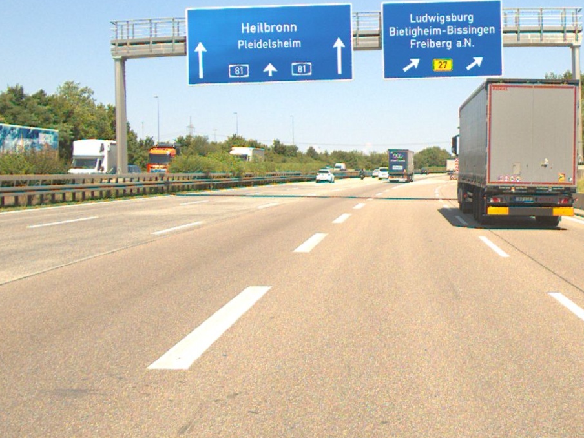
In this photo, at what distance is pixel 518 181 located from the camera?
2741 cm

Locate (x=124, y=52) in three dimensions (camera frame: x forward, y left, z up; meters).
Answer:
(57.97, 9.09, 8.72)

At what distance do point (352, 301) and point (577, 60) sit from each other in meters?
45.7

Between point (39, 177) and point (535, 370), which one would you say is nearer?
point (535, 370)

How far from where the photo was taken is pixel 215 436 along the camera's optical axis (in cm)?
629

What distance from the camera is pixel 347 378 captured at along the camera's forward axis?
7889 millimetres

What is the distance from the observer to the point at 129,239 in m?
23.1

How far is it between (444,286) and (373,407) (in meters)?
7.50

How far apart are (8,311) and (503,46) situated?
46.4 metres

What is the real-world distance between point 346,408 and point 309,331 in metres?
3.34

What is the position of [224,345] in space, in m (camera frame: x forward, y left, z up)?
(9.34, 0.58, -1.06)

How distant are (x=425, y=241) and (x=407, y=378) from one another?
15.4 m

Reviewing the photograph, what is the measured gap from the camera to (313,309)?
1174 centimetres

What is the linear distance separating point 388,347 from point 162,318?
9.48 feet

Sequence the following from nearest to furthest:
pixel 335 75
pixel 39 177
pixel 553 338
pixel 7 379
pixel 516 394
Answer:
1. pixel 516 394
2. pixel 7 379
3. pixel 553 338
4. pixel 39 177
5. pixel 335 75

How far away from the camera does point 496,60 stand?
5512cm

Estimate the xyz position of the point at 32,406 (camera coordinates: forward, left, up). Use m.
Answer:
(7.06, 1.67, -1.15)

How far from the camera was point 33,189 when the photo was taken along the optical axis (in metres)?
40.3

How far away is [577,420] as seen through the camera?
255 inches

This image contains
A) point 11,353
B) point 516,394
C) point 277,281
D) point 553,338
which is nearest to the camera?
point 516,394

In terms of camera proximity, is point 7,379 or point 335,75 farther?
point 335,75

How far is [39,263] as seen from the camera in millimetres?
17532

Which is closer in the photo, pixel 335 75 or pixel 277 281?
pixel 277 281
